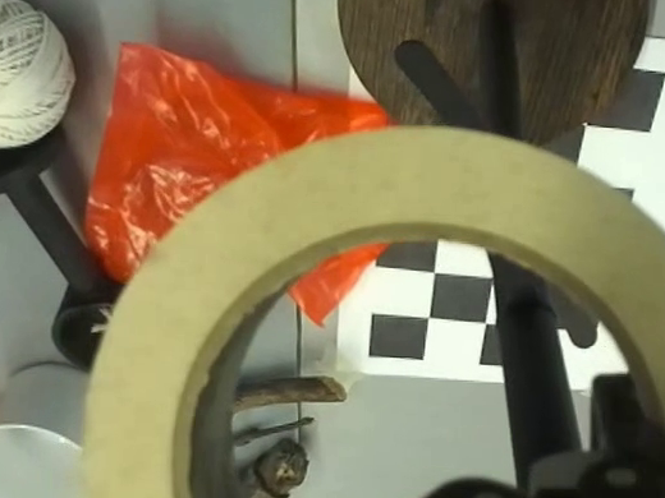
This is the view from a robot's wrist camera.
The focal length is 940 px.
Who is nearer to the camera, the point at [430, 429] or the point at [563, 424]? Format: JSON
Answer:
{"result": "point at [563, 424]"}
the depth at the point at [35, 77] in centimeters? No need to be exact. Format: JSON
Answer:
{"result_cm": 53}
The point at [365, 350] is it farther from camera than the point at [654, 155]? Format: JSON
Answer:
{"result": true}
